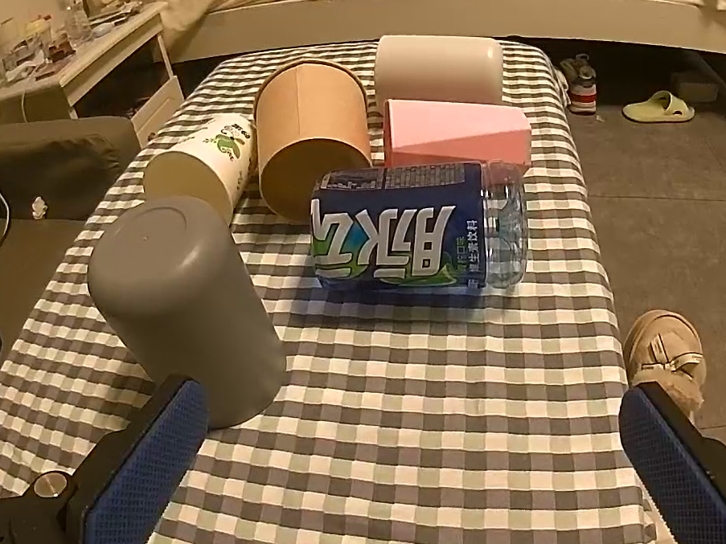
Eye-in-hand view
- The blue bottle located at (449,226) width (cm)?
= 6.2
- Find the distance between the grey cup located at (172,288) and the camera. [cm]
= 17.2
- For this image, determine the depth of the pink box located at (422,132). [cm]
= 30.6
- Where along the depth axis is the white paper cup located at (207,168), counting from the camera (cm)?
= 29.2
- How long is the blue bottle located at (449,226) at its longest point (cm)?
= 10.6
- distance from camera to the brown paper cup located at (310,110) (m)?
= 0.296
